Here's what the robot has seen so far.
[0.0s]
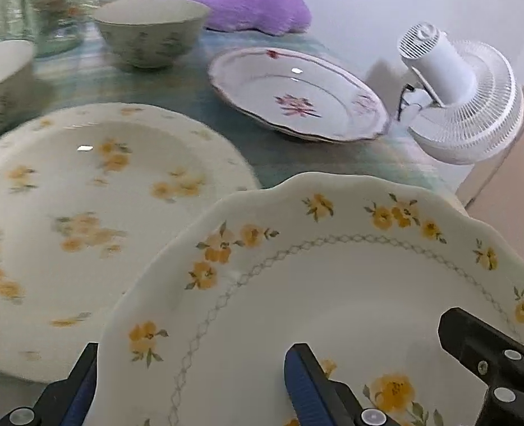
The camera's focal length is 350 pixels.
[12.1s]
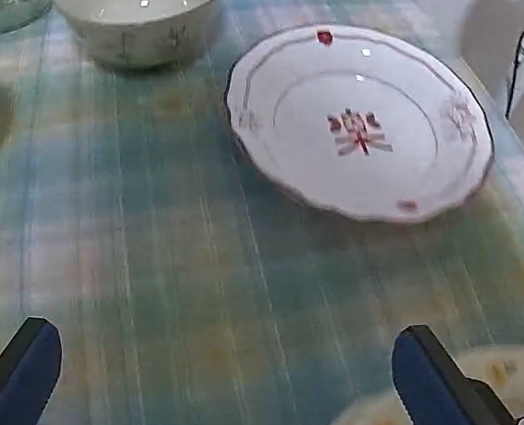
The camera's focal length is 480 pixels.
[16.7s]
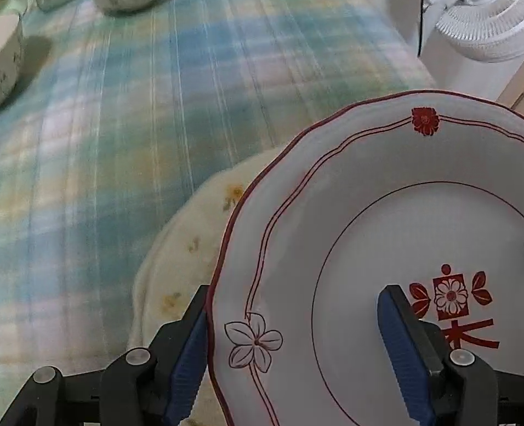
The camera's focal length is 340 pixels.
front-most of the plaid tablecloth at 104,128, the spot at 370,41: the plaid tablecloth at 104,128
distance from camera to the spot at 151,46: 28 cm
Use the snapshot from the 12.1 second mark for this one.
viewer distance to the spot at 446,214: 29 cm
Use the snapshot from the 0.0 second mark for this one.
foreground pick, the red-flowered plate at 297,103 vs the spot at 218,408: the spot at 218,408
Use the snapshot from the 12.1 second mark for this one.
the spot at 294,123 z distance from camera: 31 cm
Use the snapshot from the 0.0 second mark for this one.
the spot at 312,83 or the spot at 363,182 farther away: the spot at 312,83
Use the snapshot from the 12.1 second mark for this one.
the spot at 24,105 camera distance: 32 cm
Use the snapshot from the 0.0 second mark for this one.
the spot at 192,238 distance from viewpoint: 12 cm
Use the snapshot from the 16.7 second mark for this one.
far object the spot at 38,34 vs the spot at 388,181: the spot at 38,34
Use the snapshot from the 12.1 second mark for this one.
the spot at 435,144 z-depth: 31 cm
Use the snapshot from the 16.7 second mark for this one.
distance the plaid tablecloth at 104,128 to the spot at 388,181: 22 cm
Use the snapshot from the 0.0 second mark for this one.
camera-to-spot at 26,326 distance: 12 cm
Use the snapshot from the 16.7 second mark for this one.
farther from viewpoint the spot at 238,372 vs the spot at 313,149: the spot at 313,149
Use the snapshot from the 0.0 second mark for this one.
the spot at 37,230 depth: 18 cm
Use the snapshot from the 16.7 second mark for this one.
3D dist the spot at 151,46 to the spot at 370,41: 21 cm
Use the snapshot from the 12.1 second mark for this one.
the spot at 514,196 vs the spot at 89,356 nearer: the spot at 89,356
